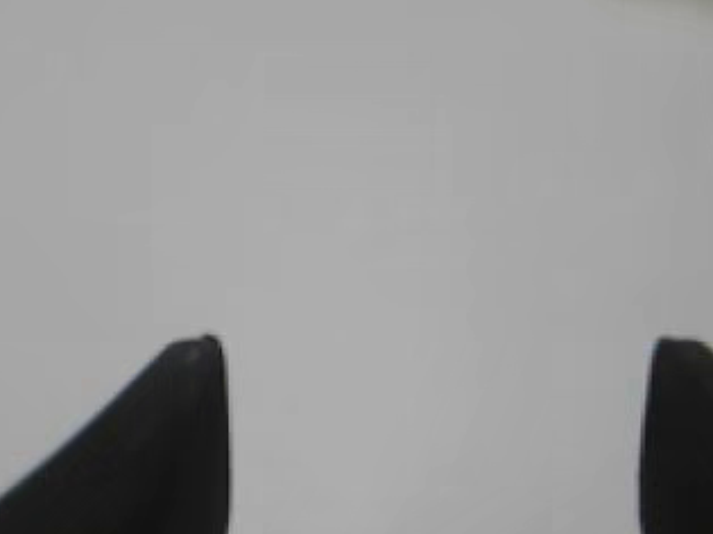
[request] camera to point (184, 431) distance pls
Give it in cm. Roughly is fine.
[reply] 10 cm
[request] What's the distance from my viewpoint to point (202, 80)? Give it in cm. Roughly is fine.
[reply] 53 cm
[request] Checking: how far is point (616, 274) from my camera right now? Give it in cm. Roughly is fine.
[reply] 48 cm
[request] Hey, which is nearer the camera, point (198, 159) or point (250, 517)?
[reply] point (250, 517)
